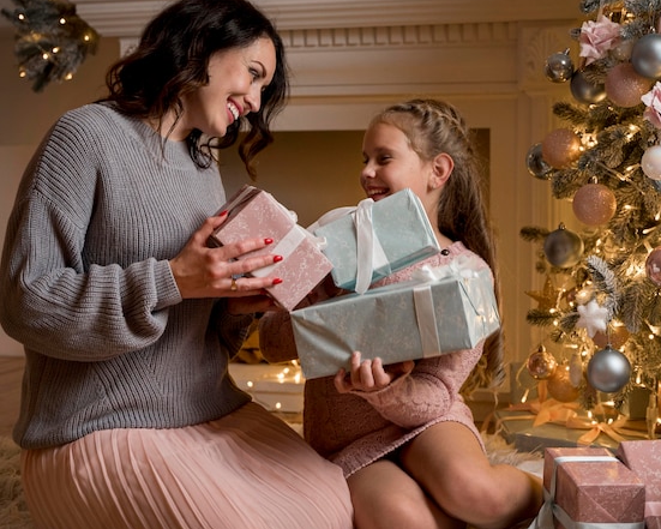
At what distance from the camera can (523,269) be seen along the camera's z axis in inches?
115

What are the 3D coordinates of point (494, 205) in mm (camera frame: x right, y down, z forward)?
(501, -179, 2947)

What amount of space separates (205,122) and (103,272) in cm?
34

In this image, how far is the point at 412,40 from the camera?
2931mm

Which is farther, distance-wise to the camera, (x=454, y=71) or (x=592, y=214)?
(x=454, y=71)

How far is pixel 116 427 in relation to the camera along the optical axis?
1578 mm

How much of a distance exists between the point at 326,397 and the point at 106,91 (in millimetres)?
2197

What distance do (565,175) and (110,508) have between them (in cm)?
130

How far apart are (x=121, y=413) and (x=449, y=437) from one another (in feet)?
1.89

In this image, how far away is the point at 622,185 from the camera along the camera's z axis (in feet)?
7.27

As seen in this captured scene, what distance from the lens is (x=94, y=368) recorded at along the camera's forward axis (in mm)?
1581

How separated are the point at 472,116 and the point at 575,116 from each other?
2.26 feet

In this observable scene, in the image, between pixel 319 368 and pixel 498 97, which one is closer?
pixel 319 368

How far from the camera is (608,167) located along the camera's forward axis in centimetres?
216

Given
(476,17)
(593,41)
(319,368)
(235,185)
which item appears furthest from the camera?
(235,185)

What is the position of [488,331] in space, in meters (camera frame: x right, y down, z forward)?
(0.27, 0.12, 1.67)

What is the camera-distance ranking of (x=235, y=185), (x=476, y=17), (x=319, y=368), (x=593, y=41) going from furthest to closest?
(x=235, y=185) → (x=476, y=17) → (x=593, y=41) → (x=319, y=368)

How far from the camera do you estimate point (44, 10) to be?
3.26 m

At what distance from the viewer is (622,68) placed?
205 cm

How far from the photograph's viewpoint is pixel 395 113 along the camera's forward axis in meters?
1.95

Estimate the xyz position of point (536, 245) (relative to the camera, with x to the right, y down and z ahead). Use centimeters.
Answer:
(62, -6, 288)

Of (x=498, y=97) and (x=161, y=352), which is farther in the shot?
(x=498, y=97)

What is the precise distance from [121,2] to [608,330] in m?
1.84
